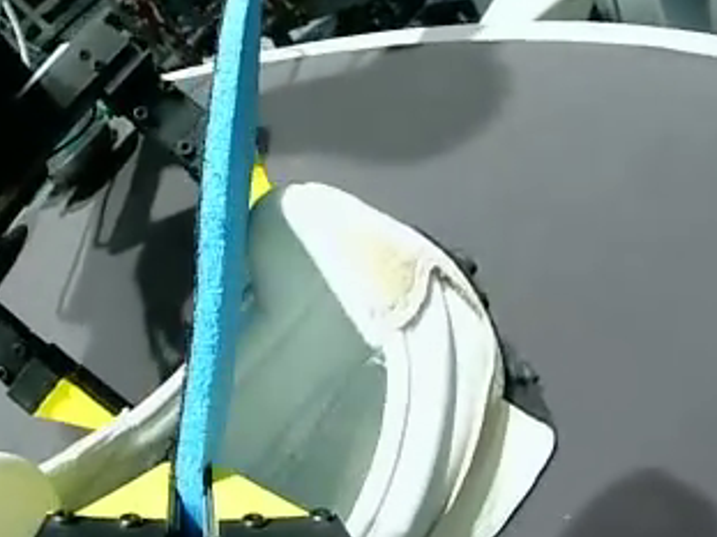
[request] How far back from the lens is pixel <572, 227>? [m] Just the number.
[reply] 0.214
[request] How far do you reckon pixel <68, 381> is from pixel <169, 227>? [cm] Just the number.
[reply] 26.0
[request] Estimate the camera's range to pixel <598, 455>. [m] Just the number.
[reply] 0.150
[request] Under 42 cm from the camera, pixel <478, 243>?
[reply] Yes.
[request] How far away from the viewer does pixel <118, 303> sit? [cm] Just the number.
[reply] 35.3
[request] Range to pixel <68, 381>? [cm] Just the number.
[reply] 14.7
